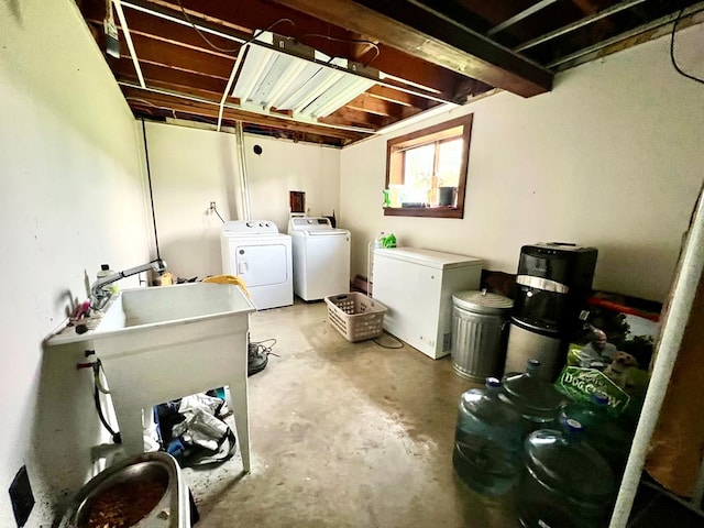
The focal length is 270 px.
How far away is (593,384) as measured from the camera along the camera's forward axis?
1.32 metres

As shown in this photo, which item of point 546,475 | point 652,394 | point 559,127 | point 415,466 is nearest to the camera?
point 652,394

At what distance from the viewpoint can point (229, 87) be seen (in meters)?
2.37

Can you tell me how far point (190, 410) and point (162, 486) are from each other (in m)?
0.81

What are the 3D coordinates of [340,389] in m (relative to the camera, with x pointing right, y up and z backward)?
(-0.09, -0.94, -2.01)

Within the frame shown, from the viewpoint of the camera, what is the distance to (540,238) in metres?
2.07

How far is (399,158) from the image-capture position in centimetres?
349

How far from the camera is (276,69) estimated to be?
204 cm

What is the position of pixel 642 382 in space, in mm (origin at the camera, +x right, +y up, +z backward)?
(1385, -563, -1288)

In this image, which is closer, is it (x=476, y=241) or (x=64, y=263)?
(x=64, y=263)

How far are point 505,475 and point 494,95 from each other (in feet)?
8.73

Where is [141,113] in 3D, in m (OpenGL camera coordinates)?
(-2.54, 1.81, -3.26)

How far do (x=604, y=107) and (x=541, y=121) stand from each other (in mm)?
359

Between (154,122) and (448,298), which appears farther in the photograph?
(154,122)

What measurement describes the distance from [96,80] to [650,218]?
3.49 m

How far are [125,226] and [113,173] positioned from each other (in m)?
0.47

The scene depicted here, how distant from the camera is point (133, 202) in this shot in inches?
107

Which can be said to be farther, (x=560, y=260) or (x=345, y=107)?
(x=345, y=107)

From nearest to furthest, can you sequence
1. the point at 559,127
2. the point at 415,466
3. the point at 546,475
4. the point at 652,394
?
the point at 652,394 < the point at 546,475 < the point at 415,466 < the point at 559,127

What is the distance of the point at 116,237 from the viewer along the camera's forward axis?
193 centimetres

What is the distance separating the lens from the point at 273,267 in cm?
350

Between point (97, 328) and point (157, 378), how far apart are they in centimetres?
29

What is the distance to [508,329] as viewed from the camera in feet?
6.55
